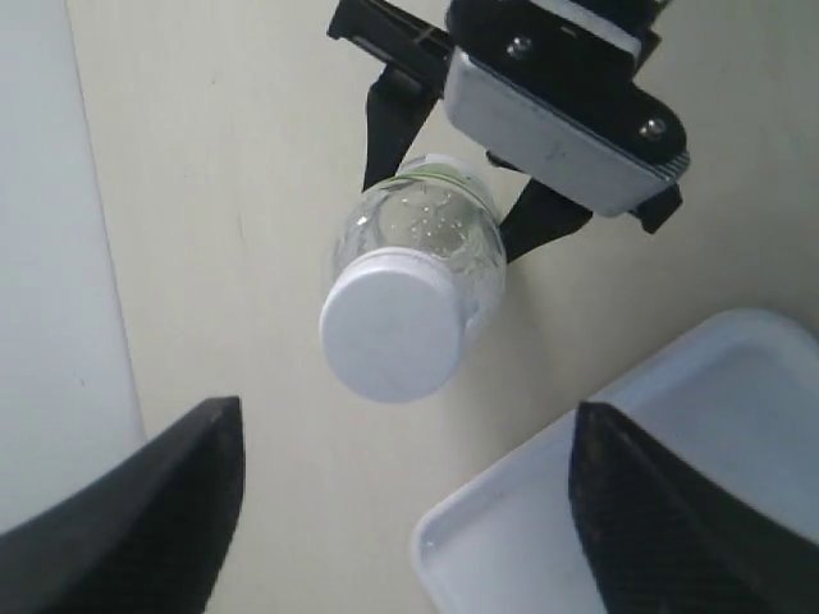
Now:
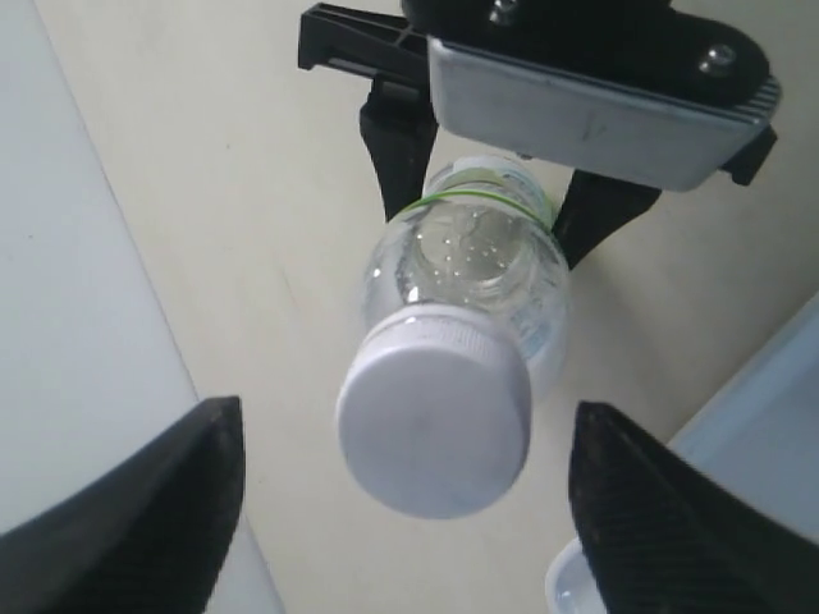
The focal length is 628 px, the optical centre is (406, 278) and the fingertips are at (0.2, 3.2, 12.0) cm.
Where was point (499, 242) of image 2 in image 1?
[463, 220]
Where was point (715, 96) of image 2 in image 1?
[645, 153]
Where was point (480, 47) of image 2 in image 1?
[495, 69]
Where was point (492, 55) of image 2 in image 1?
[501, 77]
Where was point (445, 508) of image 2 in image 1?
[395, 394]
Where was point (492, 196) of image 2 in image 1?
[460, 186]
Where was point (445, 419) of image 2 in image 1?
[407, 327]
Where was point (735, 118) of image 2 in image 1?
[654, 172]
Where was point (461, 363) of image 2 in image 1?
[428, 291]
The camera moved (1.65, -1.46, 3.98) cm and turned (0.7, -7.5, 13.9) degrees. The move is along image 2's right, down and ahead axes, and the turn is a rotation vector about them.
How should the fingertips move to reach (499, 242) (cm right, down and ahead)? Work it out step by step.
Same point in image 1: (463, 220)
Lens distortion: small
Without the rotation = (463, 220) rotated by (-0.7, 7.5, -13.9) degrees = (531, 204)
Parallax in y = 204 − 242 = -38 px
Pixels from centre = 204 − 278 = -74 px
Depth = (focal length × move down − pixels from centre × move ahead) ÷ parallax = (628 × (-1.46) − (-74) × 3.98) ÷ (-38) = (-916.88 − (-294.52)) ÷ (-38) = -622.36 ÷ (-38) = 16.4 cm
Right of the camera = (x − centre x) × depth ÷ focal length = (499 − 406) × 16.4 ÷ 628 = 2.4 cm
Down from the camera = (y − centre y) × depth ÷ focal length = (242 − 278) × 16.4 ÷ 628 = -0.9 cm
From the fingertips = (right, down, depth) − fingertips = (2.4, -0.9, 16.4) − (0.2, 3.2, 12.0) = (2.2, -4.1, 4.4) cm
Between the fingers? no
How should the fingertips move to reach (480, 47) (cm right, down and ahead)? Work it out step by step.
Same point in image 1: (495, 69)
Lens distortion: small
Without the rotation = (495, 69) rotated by (-0.7, 7.5, -13.9) degrees = (526, 47)
Parallax in x = 526 − 480 = 46 px
Pixels from centre = 526 − 406 = 120 px
Depth = (focal length × move right − pixels from centre × move ahead) ÷ parallax = (628 × 1.65 − 120 × 3.98) ÷ 46 = (1036.2 − 477.6) ÷ 46 = 558.6 ÷ 46 = 12.1 cm
Right of the camera = (x − centre x) × depth ÷ focal length = (480 − 406) × 12.1 ÷ 628 = 1.4 cm
Down from the camera = (y − centre y) × depth ÷ focal length = (47 − 278) × 12.1 ÷ 628 = -4.5 cm
From the fingertips = (right, down, depth) − fingertips = (1.4, -4.5, 12.1) − (0.2, 3.2, 12.0) = (1.2, -7.7, 0.1) cm
Between the fingers? no
